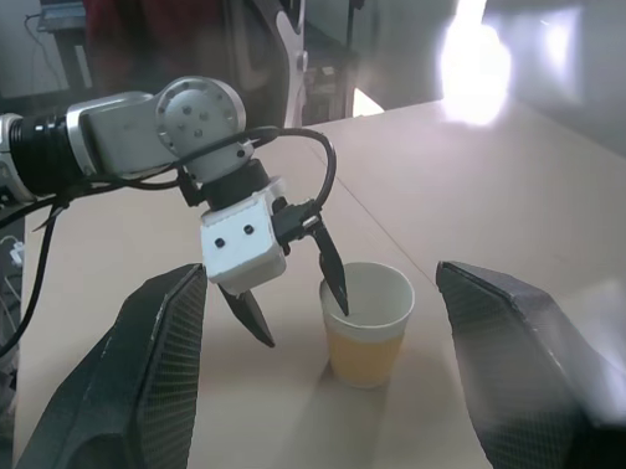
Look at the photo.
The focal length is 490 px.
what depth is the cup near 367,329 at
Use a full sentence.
The range from the camera to the cup near 367,329 is 14 inches.
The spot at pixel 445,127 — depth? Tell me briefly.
The depth of the spot at pixel 445,127 is 31 inches.
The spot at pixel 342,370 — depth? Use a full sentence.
The spot at pixel 342,370 appears at a camera distance of 15 inches.
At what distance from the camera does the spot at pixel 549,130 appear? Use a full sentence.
In camera coordinates, the spot at pixel 549,130 has a depth of 31 inches.
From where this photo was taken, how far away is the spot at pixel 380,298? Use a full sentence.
The camera is separated from the spot at pixel 380,298 by 16 inches.
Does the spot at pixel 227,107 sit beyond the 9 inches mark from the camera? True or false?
true
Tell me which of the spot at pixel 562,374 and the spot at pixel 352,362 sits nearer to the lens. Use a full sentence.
Out of the spot at pixel 562,374 and the spot at pixel 352,362, closest to the camera is the spot at pixel 562,374.
